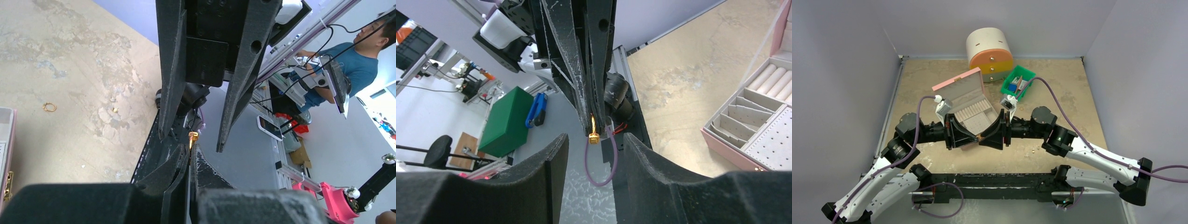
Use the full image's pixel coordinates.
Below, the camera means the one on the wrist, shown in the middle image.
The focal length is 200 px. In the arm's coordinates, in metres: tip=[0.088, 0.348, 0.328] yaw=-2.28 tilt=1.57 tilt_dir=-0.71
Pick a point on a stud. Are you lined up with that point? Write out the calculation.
Stud: at (594, 136)
Where the gripper would land if it went straight down: (595, 136)
Gap right in the image ≈ 0.003 m
Gap up in the image ≈ -0.003 m
Image right, in the arm's axes = (cos(yaw), sin(yaw)) = (cos(-2.28), sin(-2.28)) = (-0.651, -0.759)
Image up, in the arm's axes = (-sin(yaw), cos(yaw)) = (0.759, -0.651)
Move = gap right × image right + gap up × image up = 0.003 × (-0.651, -0.759) + (-0.003) × (0.759, -0.651) = (-0.004, 0.000) m
Target = tip + move = (0.088, 0.348) + (-0.004, 0.000) = (0.084, 0.348) m
Length of the move = √((-0.004)² + 0.000²) = 0.004 m
Lined up (within 0.02 m)? 0.004 < 0.02, so yes
